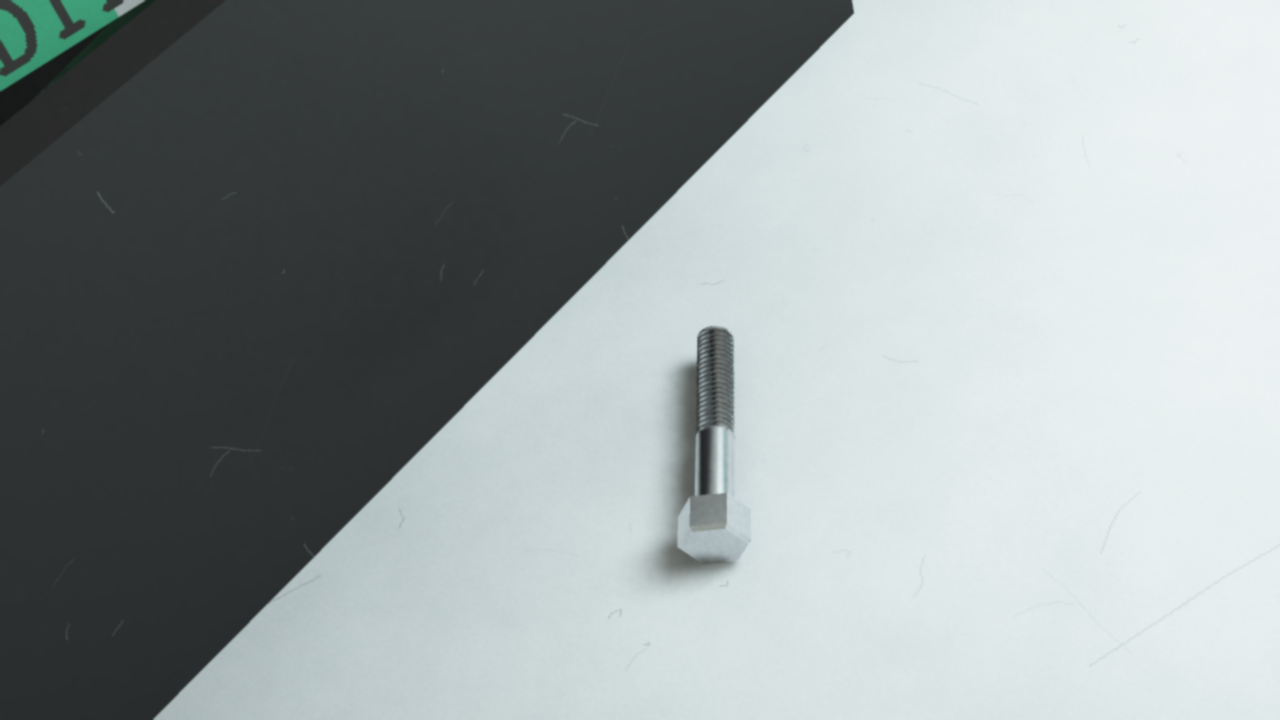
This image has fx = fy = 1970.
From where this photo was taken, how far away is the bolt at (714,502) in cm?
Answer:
37.7
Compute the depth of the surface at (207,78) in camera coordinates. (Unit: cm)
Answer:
33.5
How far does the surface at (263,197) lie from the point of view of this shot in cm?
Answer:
35.5
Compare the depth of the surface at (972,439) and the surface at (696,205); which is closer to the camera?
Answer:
surface at (972,439)
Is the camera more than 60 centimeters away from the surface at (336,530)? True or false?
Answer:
False.
